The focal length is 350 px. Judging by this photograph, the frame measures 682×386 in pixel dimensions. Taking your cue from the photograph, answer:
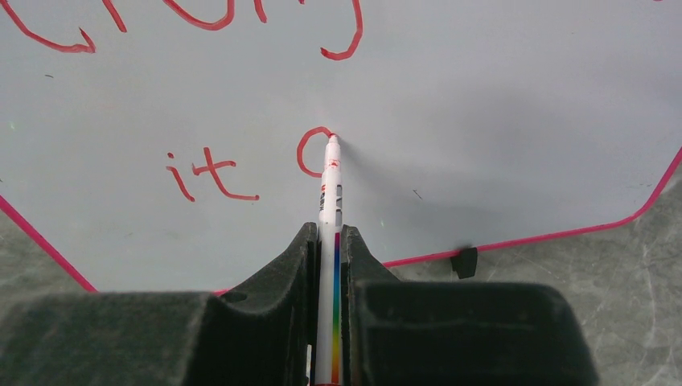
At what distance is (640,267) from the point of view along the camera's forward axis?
0.298 meters

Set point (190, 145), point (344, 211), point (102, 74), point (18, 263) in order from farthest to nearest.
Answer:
point (18, 263) > point (344, 211) > point (190, 145) > point (102, 74)

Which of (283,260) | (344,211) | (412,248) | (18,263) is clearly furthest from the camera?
(18,263)

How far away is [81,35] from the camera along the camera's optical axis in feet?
0.460

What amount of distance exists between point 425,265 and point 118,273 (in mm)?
228

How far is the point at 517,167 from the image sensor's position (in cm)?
21.9

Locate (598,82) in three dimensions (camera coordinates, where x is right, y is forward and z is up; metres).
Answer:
(0.135, 0.185, 0.058)

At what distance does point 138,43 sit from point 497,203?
22.3cm

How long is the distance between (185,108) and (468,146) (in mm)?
153

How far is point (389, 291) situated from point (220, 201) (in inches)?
7.42

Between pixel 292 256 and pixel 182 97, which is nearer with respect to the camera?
pixel 292 256

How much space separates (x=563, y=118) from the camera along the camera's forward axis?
19.8 cm

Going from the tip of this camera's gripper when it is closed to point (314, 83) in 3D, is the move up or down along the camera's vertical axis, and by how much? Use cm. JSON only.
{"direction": "up", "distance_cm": 7.0}

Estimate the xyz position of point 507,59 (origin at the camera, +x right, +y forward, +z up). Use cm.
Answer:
(7.8, 17.0, 6.5)

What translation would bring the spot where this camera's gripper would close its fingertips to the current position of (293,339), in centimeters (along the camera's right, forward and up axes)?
(-0.7, -6.6, -1.7)

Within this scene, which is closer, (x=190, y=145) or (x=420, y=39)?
(x=420, y=39)

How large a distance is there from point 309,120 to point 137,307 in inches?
6.01

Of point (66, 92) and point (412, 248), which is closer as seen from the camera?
point (66, 92)

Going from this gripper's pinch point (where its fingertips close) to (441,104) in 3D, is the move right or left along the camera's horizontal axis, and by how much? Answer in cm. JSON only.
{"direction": "right", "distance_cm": 5.5}

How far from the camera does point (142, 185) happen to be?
0.192 metres

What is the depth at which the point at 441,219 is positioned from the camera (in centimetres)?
24.2

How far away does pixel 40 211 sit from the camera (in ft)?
0.637

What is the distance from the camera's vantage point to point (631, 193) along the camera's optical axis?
0.250 m

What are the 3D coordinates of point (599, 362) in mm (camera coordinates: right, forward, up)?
(206, 282, -139)

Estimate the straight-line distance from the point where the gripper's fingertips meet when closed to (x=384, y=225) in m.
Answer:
0.094

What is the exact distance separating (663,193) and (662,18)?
0.706 ft

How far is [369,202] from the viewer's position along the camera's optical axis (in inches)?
8.74
